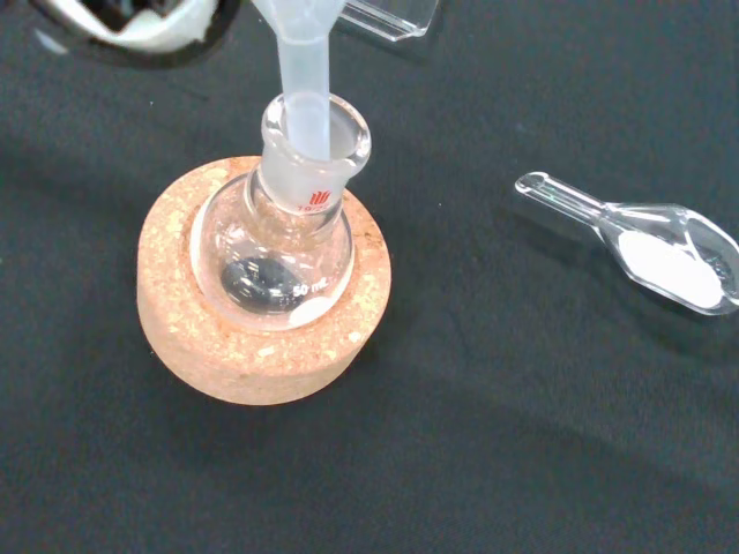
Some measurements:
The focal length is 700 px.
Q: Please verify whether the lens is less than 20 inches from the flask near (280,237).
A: yes
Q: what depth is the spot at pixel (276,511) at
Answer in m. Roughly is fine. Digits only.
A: 0.21
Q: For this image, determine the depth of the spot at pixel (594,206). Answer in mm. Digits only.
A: 290
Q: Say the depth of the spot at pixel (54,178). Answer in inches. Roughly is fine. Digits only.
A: 10
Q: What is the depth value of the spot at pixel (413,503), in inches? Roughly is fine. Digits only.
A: 9
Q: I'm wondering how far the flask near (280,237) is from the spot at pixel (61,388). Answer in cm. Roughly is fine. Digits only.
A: 8
